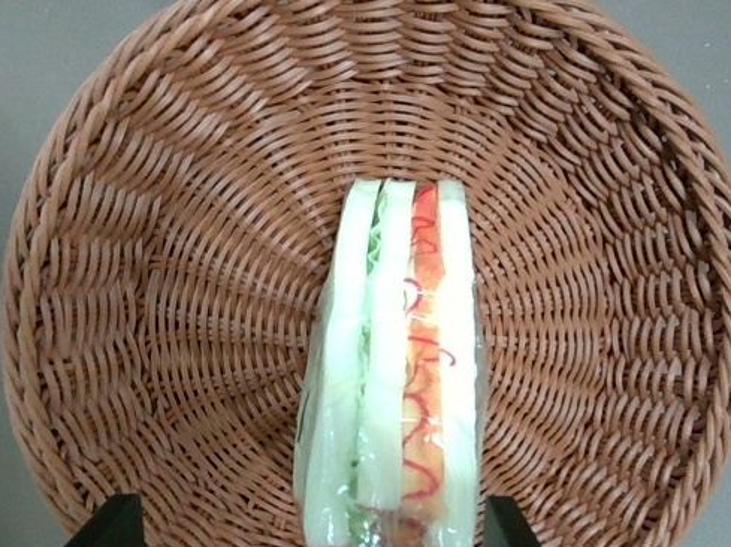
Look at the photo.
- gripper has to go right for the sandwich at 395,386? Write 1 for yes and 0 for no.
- 1
